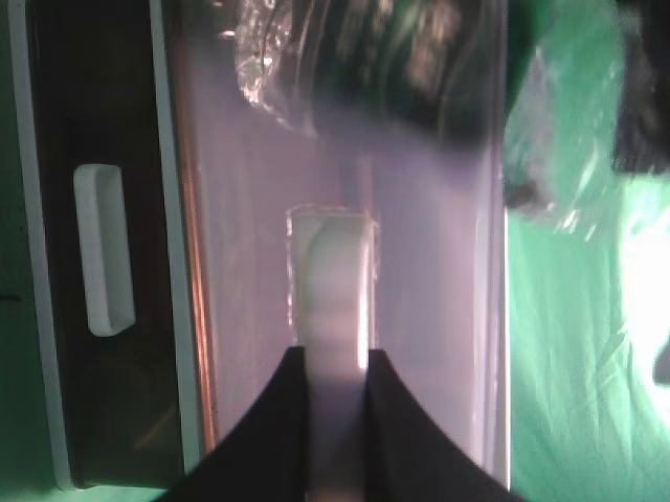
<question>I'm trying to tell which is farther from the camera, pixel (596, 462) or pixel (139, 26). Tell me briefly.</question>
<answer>Pixel (596, 462), I'd say.</answer>
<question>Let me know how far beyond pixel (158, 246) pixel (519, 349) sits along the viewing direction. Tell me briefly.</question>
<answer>Around 20.1 cm, I think.</answer>
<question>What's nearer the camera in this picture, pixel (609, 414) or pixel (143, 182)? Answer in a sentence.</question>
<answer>It's pixel (143, 182).</answer>
